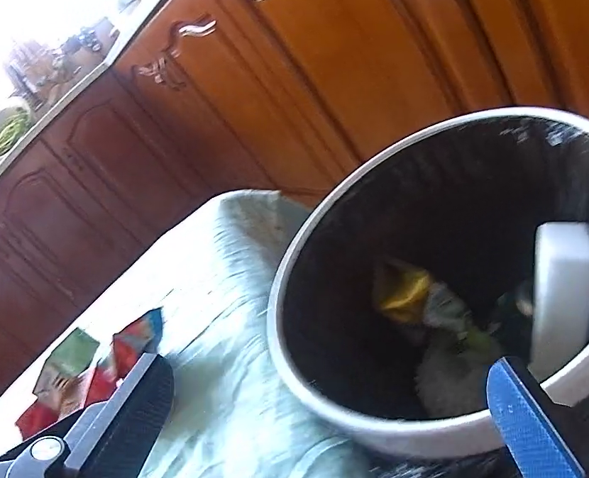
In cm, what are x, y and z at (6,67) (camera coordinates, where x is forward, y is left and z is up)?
(148.4, 126.0, 73.4)

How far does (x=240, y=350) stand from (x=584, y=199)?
0.223m

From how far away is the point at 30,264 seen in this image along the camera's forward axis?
1.371 meters

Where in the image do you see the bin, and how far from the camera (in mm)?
(466,433), 129 mm

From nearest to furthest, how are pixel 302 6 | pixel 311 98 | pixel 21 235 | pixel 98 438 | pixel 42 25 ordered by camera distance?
pixel 98 438, pixel 302 6, pixel 311 98, pixel 21 235, pixel 42 25

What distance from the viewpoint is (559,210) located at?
227 mm

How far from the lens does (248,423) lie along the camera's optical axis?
0.224m

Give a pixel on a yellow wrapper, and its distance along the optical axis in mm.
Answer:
(402, 291), 239 mm

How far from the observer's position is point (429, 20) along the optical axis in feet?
1.542

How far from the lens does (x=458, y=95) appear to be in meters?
0.543

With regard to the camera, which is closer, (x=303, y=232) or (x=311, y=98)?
(x=303, y=232)

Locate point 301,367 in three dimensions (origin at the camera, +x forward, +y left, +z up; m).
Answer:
(0.200, -0.003, -0.060)

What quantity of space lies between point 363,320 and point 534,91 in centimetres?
38.0

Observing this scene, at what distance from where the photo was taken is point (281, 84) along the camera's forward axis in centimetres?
81.8

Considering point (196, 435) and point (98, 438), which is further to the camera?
point (196, 435)

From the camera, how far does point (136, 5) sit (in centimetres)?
142.5

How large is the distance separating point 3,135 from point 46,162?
0.475 metres

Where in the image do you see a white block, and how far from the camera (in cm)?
[565,291], 18.4 cm

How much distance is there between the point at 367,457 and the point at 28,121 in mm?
1908

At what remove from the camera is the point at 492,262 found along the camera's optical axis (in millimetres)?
287
